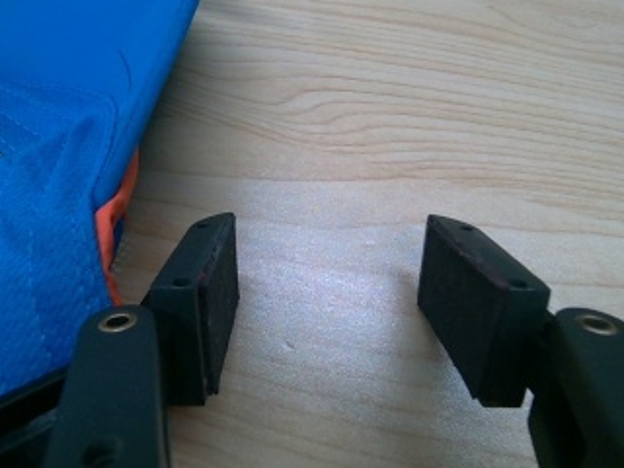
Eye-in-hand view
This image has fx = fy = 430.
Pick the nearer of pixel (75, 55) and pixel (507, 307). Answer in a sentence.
When pixel (75, 55) and pixel (507, 307) are compared by distance to the camera, the closer is pixel (507, 307).
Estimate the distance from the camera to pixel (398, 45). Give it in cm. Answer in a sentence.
The distance between the lens and pixel (398, 45) is 16.1 centimetres.
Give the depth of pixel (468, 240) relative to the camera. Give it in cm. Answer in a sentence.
The photo places pixel (468, 240) at a depth of 8.5 centimetres.
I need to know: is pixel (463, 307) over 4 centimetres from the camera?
yep
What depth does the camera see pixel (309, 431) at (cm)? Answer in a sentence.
Relative to the camera, pixel (309, 431) sits at a depth of 9.6 centimetres.
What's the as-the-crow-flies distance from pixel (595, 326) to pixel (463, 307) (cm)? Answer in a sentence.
distance from pixel (595, 326) to pixel (463, 307) is roughly 2.0 centimetres
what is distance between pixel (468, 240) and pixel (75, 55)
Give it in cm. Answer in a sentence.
The estimated distance from pixel (75, 55) to pixel (468, 240) is 13.6 centimetres.
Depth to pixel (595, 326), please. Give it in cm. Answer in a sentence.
The depth of pixel (595, 326) is 6.6 centimetres.
